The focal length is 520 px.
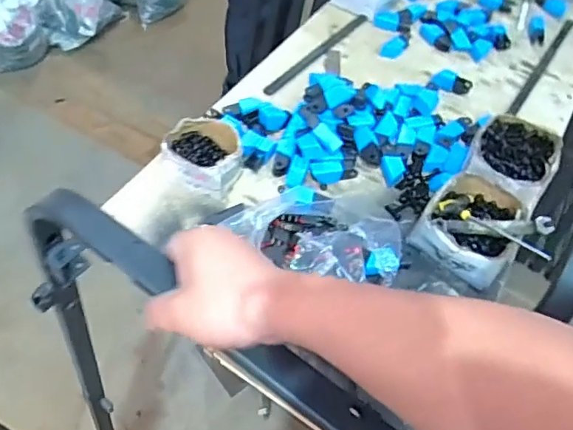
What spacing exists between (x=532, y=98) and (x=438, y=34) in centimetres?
28.5

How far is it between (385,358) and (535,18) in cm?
148.8

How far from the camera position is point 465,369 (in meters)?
0.29

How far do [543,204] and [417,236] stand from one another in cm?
30.0

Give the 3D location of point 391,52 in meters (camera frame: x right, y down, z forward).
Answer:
(0.250, -0.386, 1.251)

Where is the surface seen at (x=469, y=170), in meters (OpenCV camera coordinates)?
(0.336, -0.082, 0.972)

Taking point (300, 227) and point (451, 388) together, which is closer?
point (451, 388)

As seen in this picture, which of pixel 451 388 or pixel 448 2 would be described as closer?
pixel 451 388

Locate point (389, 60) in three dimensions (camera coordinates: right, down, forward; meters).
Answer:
(0.241, -0.361, 1.231)

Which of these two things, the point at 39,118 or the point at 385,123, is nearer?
the point at 385,123

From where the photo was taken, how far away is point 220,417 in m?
1.38

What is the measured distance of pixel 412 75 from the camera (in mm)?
1214

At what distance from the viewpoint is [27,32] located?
7.581 ft

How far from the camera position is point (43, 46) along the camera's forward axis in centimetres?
248.3

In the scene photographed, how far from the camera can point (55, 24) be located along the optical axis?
8.099ft

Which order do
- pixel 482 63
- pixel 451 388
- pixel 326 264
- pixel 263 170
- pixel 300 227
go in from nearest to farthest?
pixel 451 388
pixel 326 264
pixel 300 227
pixel 263 170
pixel 482 63

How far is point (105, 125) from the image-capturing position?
6.909 ft

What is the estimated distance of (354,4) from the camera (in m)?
1.37

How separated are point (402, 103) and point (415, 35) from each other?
35.6cm

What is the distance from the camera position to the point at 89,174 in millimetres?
1996

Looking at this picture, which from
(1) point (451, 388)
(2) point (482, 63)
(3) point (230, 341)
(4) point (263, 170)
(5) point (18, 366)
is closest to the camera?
(1) point (451, 388)

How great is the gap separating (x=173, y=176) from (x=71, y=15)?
197.1 cm

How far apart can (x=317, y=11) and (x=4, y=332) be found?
4.128 ft
